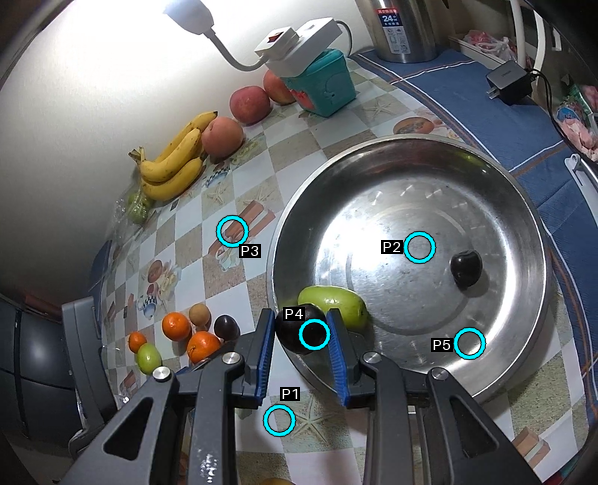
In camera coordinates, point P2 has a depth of 174 millimetres.
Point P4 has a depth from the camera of 118 millimetres.
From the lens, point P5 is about 128 millimetres away.
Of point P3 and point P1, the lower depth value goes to point P1.
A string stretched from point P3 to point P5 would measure 278 millimetres.
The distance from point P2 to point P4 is 120 millimetres.
